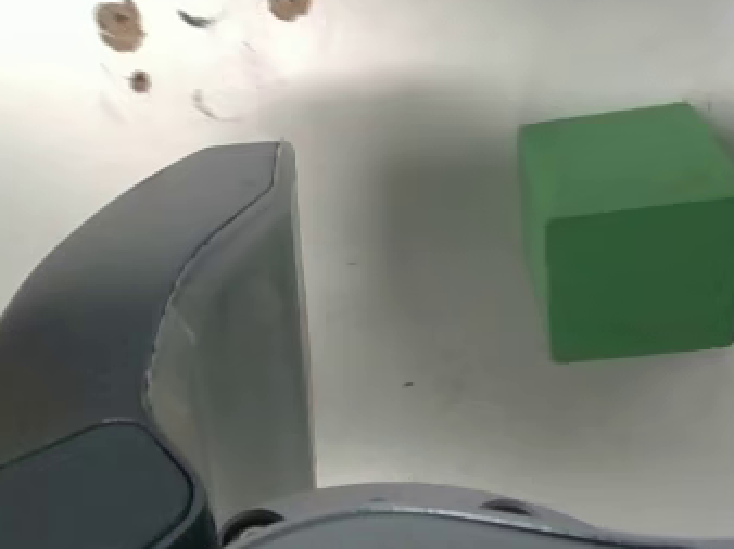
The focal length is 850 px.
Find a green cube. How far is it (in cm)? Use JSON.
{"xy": [635, 231], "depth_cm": 16.8}
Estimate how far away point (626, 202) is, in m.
0.168
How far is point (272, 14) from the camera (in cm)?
19.0
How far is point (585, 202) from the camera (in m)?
0.170
